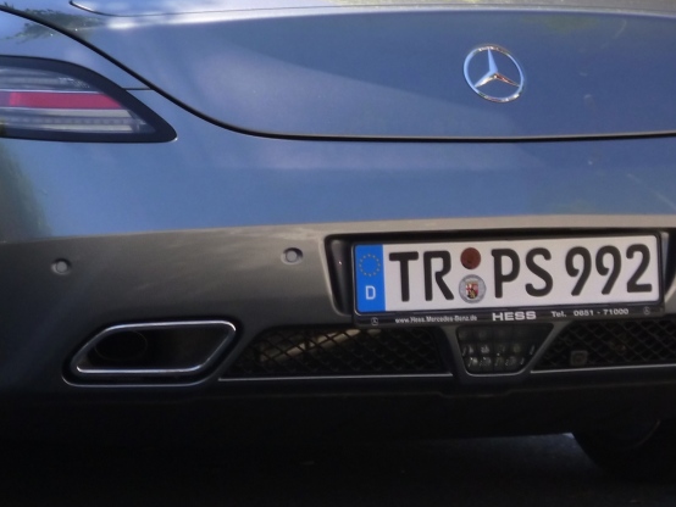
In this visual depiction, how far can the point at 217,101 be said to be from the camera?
3858 mm

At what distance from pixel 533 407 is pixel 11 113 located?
1.08 metres

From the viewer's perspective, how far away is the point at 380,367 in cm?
399

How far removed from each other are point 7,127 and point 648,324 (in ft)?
3.93

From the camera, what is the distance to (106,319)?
3.84m

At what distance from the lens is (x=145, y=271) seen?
12.5 feet

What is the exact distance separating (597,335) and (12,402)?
104 cm

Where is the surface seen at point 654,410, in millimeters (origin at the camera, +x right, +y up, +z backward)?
(593, -293, -4354)

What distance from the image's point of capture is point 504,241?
156 inches

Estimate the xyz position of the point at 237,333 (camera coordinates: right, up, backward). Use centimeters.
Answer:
(-17, -14, -387)

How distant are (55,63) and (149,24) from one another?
0.59 feet

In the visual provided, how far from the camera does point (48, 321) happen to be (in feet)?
12.6

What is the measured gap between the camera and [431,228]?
3881 millimetres

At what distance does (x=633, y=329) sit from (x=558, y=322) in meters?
0.19

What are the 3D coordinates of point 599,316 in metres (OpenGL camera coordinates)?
(0.46, -0.11, -4.03)

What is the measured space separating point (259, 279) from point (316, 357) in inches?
8.3

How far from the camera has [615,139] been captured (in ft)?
13.2

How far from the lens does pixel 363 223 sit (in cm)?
384
